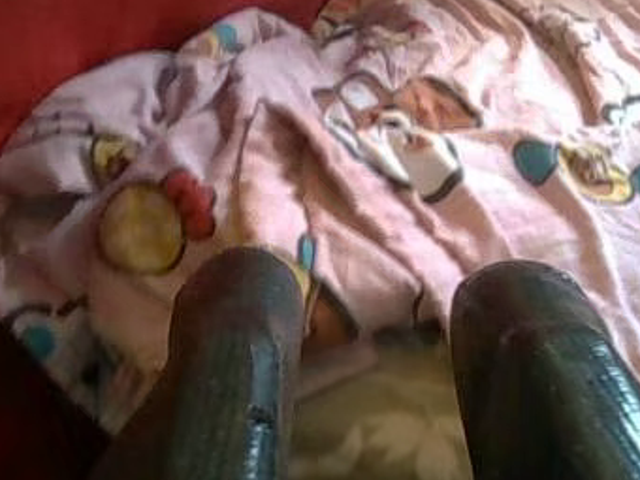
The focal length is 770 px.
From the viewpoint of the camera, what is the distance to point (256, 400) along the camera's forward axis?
7.0 cm

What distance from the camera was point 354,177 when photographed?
562 millimetres

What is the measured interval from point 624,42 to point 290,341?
3.266 feet

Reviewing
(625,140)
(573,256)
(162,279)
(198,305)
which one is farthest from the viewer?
(625,140)

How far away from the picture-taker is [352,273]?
0.510 metres

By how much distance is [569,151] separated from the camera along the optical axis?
667 mm

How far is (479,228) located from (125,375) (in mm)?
278

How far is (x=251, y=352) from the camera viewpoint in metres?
0.076

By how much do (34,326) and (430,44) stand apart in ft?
1.806

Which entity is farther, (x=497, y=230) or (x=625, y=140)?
(x=625, y=140)

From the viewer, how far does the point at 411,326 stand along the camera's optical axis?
53.9 centimetres

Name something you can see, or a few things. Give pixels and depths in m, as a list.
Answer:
- blanket (469, 162): 0.653 m

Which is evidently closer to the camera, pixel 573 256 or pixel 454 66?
pixel 573 256

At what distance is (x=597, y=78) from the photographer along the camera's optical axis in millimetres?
842

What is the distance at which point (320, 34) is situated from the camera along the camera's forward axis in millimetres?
1053

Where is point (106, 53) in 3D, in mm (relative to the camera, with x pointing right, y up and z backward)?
(-177, 154, -635)

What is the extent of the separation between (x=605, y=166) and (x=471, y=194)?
164 mm

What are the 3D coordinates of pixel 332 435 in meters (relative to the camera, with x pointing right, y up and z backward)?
(0.008, -0.138, -0.533)
